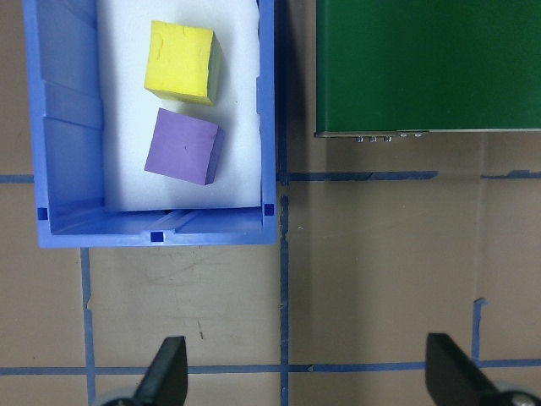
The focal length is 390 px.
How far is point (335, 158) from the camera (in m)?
0.462
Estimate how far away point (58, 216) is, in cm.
34.2
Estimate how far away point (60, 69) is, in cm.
34.8
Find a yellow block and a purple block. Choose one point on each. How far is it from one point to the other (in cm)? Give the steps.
Yellow block: at (181, 63), depth ~ 36.2 cm
Purple block: at (184, 148), depth ~ 37.0 cm
Difference across the image ~ 7.8 cm
Depth difference = 37.0 - 36.2 = 0.8 cm
Distance = sqrt(difference across the image**2 + depth difference**2) = sqrt(7.8**2 + 0.8**2) = 7.8 cm
